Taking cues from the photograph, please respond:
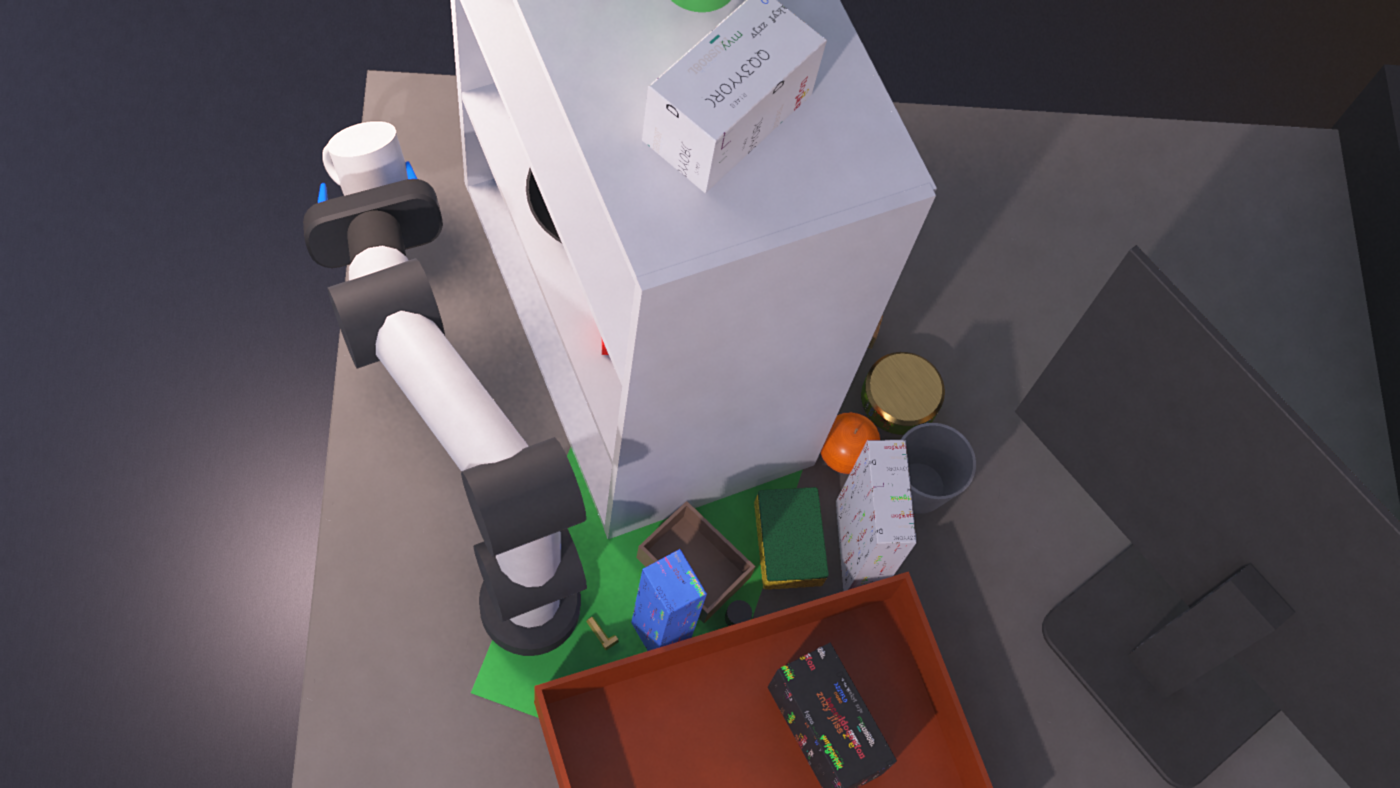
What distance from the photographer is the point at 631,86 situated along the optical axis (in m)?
1.22

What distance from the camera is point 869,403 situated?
68.10 inches

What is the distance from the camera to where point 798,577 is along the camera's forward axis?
164.0 centimetres

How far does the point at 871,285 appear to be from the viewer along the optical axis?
131.9cm

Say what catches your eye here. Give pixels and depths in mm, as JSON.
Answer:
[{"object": "can", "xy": [902, 392], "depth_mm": 1731}]

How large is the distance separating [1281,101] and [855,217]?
178.1 centimetres

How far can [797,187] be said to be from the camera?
47.15 inches

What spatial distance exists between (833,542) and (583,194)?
1.650 ft

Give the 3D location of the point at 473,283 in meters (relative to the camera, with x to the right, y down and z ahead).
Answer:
(-0.244, -0.119, 1.773)

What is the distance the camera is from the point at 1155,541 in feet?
5.06

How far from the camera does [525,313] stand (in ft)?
5.75

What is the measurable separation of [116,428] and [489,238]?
0.82 metres

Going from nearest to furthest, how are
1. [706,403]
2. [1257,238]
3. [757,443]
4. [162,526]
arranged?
[706,403] → [757,443] → [1257,238] → [162,526]

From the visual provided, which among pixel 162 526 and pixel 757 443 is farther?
pixel 162 526

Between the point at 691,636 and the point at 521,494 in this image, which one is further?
the point at 691,636

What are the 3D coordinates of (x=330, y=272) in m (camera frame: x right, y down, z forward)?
(-0.547, -0.180, 2.436)

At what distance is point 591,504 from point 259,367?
2.859 ft

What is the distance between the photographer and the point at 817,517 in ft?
5.47
